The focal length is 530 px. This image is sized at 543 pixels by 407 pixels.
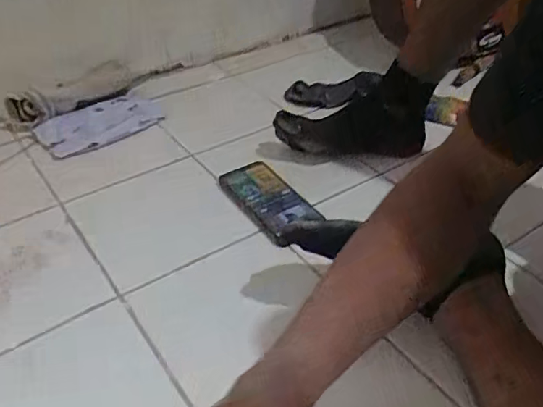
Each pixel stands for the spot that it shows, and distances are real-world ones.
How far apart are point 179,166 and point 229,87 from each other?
0.295m

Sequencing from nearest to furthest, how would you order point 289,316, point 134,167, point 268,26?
point 289,316, point 134,167, point 268,26

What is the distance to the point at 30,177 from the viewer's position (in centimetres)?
75.8

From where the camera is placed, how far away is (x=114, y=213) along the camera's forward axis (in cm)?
76.1

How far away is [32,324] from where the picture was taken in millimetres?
554

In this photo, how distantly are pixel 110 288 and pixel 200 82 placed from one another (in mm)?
553

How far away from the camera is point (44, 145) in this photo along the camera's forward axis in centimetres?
81.6

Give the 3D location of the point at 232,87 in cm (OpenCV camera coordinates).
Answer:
(-7.5, -22.0, 100.2)

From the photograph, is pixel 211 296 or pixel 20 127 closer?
pixel 211 296

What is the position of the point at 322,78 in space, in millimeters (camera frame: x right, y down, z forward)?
(120, -294, 1241)

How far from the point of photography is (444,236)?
38.4cm

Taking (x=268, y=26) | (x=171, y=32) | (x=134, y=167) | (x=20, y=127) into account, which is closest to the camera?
(x=134, y=167)

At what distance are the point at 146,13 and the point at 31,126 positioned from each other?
0.275 m

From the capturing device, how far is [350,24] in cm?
124.2

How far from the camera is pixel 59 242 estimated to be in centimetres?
64.3

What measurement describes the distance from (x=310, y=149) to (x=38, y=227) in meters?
0.391

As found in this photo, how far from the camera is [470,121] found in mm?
382

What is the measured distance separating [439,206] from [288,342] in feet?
0.476

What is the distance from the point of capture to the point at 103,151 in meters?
0.809

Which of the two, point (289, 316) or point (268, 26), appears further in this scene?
point (268, 26)

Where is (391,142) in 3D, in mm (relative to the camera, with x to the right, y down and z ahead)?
(190, -97, 836)

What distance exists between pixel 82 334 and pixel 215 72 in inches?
25.54
